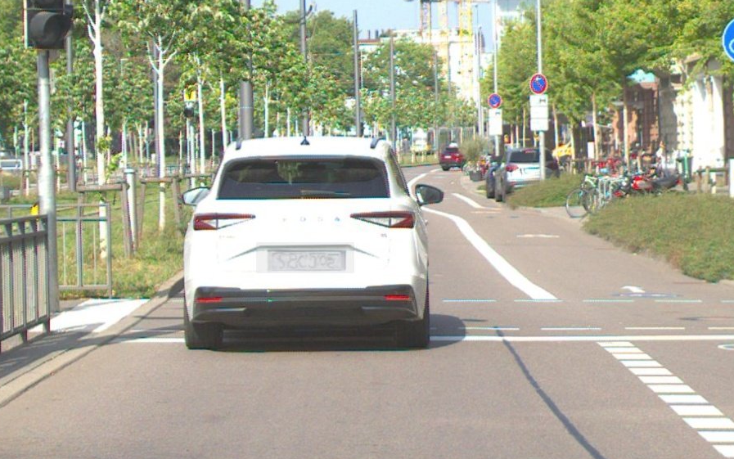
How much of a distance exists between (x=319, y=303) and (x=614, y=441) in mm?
5736

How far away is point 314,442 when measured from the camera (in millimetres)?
13996

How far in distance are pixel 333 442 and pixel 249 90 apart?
51.6 m

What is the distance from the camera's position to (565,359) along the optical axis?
63.6 feet

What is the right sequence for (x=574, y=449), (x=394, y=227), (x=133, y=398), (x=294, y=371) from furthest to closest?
(x=394, y=227) → (x=294, y=371) → (x=133, y=398) → (x=574, y=449)

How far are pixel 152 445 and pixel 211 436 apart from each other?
0.43 metres

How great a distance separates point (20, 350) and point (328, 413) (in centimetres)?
502

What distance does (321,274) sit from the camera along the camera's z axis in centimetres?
1954

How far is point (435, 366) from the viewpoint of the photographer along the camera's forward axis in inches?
733

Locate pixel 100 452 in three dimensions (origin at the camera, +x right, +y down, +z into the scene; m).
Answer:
(-1.29, 1.07, 13.57)

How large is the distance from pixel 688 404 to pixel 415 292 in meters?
3.93

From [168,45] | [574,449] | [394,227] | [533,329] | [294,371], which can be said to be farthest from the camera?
[168,45]

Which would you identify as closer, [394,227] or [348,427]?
[348,427]

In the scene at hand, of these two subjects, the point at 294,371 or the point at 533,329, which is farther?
the point at 533,329

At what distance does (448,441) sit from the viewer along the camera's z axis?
1403 cm

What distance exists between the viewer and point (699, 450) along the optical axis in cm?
1353

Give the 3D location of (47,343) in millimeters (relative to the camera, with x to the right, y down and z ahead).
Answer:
(-2390, 846, 21004)

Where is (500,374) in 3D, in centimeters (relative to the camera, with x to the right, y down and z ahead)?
(87, 93, 1822)

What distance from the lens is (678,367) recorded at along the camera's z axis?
18538 millimetres

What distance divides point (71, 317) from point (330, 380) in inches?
239

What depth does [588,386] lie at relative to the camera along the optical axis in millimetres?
17153

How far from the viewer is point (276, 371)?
18.5 metres
